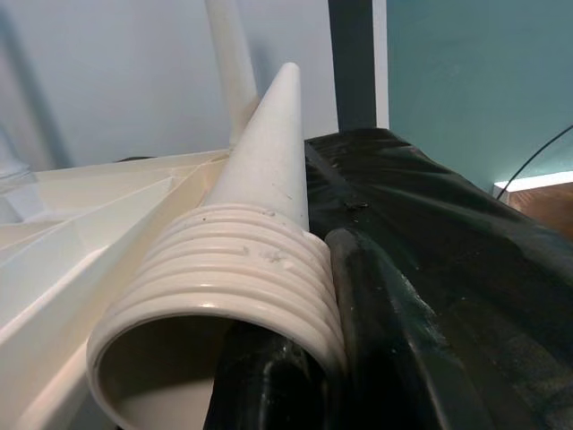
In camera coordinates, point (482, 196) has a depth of 197 millimetres.
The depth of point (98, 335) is 60 millimetres.
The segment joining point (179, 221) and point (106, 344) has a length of 26 millimetres.
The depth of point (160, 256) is 65 millimetres.
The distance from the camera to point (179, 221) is 74 millimetres.
